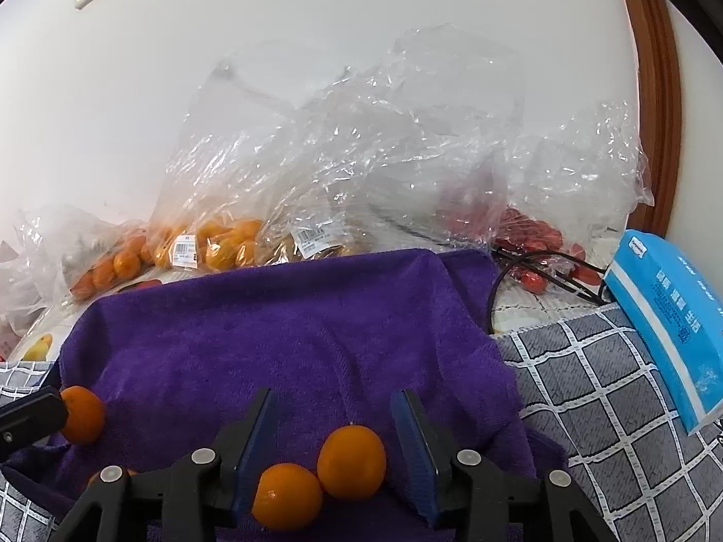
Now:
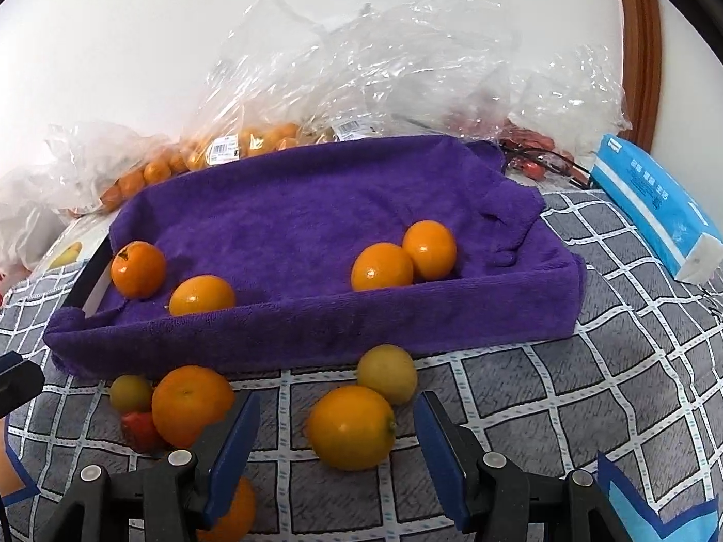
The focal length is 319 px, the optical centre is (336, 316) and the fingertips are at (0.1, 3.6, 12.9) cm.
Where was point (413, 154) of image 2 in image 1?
[382, 276]
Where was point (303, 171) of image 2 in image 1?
[253, 297]
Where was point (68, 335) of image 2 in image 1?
[17, 474]
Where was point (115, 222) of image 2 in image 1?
[68, 340]
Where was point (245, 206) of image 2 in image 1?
[188, 339]
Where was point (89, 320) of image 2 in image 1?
[40, 451]
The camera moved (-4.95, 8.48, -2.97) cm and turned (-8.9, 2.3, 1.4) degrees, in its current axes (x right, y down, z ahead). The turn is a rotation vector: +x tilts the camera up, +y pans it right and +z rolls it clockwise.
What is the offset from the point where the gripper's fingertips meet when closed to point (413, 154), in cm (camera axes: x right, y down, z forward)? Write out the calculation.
Match in image 1: (382, 276)
Lens distortion: too large to triangulate
Estimated depth: about 26.7 cm
Right of the camera: about 7.4 cm
Down from the camera: about -15.3 cm
From the fingertips = (right, down, depth) - fingertips = (7.4, -15.3, 26.7) - (0.1, 3.6, 12.9) = (7.3, -18.9, 13.8) cm
If I closed now, would that point be between the fingertips? no
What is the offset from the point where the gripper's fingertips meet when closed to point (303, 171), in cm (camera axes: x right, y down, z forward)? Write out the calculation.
Match in image 1: (253, 297)
Lens distortion: too large to triangulate
Estimated depth: about 28.0 cm
Right of the camera: about -3.1 cm
Down from the camera: about -13.8 cm
From the fingertips = (right, down, depth) - fingertips = (-3.1, -13.8, 28.0) - (0.1, 3.6, 12.9) = (-3.2, -17.4, 15.1) cm
If I closed now, would that point be between the fingertips? no
